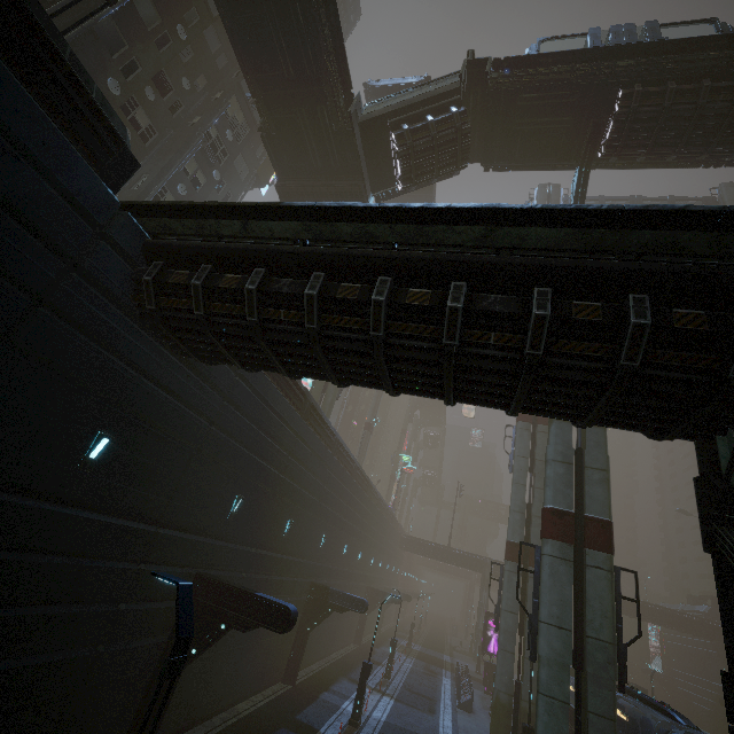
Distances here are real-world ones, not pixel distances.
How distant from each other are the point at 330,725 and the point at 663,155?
3177cm

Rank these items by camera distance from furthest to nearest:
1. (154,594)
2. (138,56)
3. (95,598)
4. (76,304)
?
(138,56)
(154,594)
(95,598)
(76,304)

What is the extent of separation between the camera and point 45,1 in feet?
50.3

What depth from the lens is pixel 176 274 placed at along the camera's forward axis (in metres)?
8.15

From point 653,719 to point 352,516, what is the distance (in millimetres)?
33589

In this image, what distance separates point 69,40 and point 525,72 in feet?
66.5

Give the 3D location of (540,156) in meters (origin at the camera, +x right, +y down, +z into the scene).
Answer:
(9.97, -12.08, 21.06)

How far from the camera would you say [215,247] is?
7992 mm

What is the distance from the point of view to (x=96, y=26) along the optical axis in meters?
16.0

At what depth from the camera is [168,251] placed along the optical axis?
836 cm

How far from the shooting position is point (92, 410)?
8266 millimetres

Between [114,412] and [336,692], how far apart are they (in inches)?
865

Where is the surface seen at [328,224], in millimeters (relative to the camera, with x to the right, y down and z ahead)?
(-754, -2802, 7203)

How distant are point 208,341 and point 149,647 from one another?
9218 millimetres

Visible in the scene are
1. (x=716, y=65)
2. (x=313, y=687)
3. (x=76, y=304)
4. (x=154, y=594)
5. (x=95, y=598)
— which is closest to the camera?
(x=76, y=304)

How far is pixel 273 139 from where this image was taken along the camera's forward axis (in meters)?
21.4

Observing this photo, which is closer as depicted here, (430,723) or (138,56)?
(138,56)

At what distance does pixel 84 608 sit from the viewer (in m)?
8.58

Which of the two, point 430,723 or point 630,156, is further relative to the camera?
point 430,723

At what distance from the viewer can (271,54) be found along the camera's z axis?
17.6m

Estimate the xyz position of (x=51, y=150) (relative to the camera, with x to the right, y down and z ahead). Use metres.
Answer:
(-5.74, -3.93, 6.67)

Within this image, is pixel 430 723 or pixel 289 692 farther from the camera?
pixel 430 723

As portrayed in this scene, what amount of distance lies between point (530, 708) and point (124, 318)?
22451 mm
